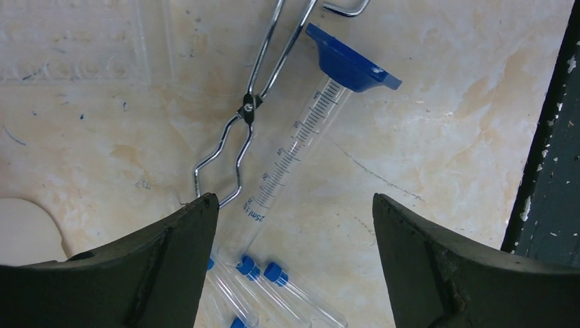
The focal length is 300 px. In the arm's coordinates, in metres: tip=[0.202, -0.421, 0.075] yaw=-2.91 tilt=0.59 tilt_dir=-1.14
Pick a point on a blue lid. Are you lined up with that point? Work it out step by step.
Blue lid: pixel (349, 68)
Going straight down, the gripper lands at: (306, 167)
Gap right in the image ~ 0.025 m
Gap up in the image ~ 0.065 m
Image right, in the arm's axes = (cos(yaw), sin(yaw)) = (cos(-2.91), sin(-2.91)) = (-0.973, -0.230)
Image up, in the arm's axes = (-sin(yaw), cos(yaw)) = (0.230, -0.973)
Move = gap right * image right + gap up * image up = 0.025 * (-0.973, -0.230) + 0.065 * (0.230, -0.973) = (-0.009, -0.069) m
Goal = tip + move = (0.202, -0.421) + (-0.009, -0.069) = (0.193, -0.490) m
Length of the move = sqrt((-0.009)**2 + (-0.069)**2) = 0.070 m
Lined up (within 0.02 m)? 0.070 >= 0.02, so no
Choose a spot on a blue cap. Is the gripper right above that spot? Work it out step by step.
Blue cap: pixel (274, 273)
Going straight down, the gripper lands at: (306, 167)
Gap right in the image ~ -0.023 m
Gap up in the image ~ -0.084 m
Image right, in the arm's axes = (cos(yaw), sin(yaw)) = (cos(-2.91), sin(-2.91)) = (-0.973, -0.230)
Image up, in the arm's axes = (-sin(yaw), cos(yaw)) = (0.230, -0.973)
Move = gap right * image right + gap up * image up = -0.023 * (-0.973, -0.230) + (-0.084) * (0.230, -0.973) = (0.003, 0.087) m
Goal = tip + move = (0.202, -0.421) + (0.003, 0.087) = (0.205, -0.334) m
Length of the move = sqrt(0.003**2 + 0.087**2) = 0.087 m
Lined up (within 0.02 m)? 0.087 >= 0.02, so no
